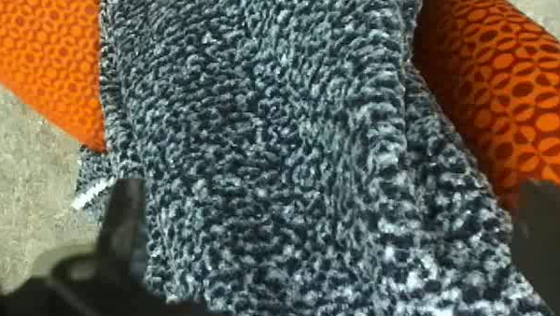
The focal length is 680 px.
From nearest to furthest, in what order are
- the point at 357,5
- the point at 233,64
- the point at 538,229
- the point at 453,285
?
1. the point at 538,229
2. the point at 453,285
3. the point at 357,5
4. the point at 233,64

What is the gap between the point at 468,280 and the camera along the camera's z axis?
0.350 meters

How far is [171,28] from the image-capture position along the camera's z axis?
0.554m

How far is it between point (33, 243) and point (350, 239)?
4.679 ft

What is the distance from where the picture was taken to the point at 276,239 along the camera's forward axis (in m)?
0.448

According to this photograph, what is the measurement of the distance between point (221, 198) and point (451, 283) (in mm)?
165

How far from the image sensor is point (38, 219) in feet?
5.310

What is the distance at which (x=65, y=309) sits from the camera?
107 millimetres

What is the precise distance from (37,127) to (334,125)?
3.879 feet

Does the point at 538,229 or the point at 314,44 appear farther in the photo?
the point at 314,44

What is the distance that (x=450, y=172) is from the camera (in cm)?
39.2

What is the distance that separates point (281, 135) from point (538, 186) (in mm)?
332

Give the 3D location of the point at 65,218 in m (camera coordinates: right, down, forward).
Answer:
(-0.517, 0.146, 1.614)

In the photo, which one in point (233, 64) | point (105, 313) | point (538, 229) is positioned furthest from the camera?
point (233, 64)

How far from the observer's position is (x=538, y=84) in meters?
0.428

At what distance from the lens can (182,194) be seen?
0.467m

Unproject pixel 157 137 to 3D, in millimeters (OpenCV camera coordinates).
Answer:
(-92, -15, 507)

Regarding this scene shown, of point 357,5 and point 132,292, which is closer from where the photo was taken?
point 132,292

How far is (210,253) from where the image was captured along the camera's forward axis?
1.425 feet

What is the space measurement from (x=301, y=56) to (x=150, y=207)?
0.152 metres

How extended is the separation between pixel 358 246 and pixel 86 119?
0.489m

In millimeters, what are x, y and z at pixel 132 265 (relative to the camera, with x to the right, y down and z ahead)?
(-28, 20, 126)

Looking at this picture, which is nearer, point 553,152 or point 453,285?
point 453,285
